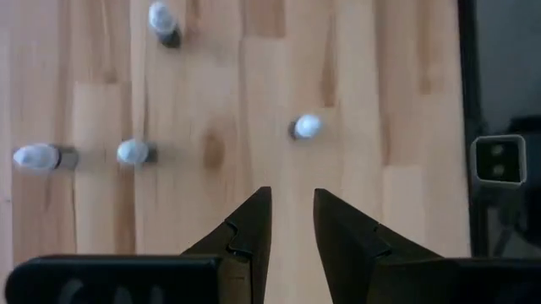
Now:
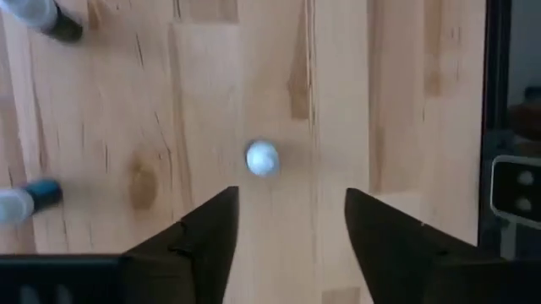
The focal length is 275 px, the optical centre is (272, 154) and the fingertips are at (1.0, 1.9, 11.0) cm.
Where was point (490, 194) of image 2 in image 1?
[475, 168]
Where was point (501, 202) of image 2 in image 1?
[483, 171]
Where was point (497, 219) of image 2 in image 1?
[482, 185]
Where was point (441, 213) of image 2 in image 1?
[438, 182]
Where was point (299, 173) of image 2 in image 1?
[328, 147]
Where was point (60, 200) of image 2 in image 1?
[155, 160]
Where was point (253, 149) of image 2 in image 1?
[295, 126]
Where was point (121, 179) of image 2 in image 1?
[199, 145]
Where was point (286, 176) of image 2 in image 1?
[318, 149]
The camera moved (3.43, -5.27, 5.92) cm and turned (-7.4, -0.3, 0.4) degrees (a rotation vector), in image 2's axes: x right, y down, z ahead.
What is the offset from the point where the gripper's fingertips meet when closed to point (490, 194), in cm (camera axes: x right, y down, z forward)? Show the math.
Same point in image 1: (475, 168)
Lens distortion: small
With the camera's turn undone = (475, 168) rotated by (7.4, 0.3, -0.4) degrees = (478, 131)
Shift in y = 131 - 194 = -63 px
Pixels from centre = 131 - 154 = -23 px
Depth = (focal length * move down - pixels from centre * move ahead) / shift = (275 * (-5.27) - (-23) * 5.92) / (-63) = (-1449.25 - (-136.16)) / (-63) = -1313.09 / (-63) = 20.8 cm
Right of the camera: about 16.8 cm
Down from the camera: about 3.1 cm
Offset = (right, down, depth) - fingertips = (16.8, 3.1, 20.8) - (1.0, 1.9, 11.0) = (15.8, 1.2, 9.8) cm
Between the fingers? no
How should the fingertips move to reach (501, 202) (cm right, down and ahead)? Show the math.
Same point in image 1: (483, 171)
Lens distortion: small
With the camera's turn undone = (483, 171) rotated by (7.4, 0.3, -0.4) degrees = (485, 134)
Shift in y = 134 - 202 = -68 px
Pixels from centre = 134 - 154 = -20 px
Depth = (focal length * move down - pixels from centre * move ahead) / shift = (275 * (-5.27) - (-20) * 5.92) / (-68) = (-1449.25 - (-118.4)) / (-68) = -1330.85 / (-68) = 19.6 cm
Right of the camera: about 16.6 cm
Down from the camera: about 3.5 cm
Offset = (right, down, depth) - fingertips = (16.6, 3.5, 19.6) - (1.0, 1.9, 11.0) = (15.6, 1.6, 8.6) cm
Between the fingers? no
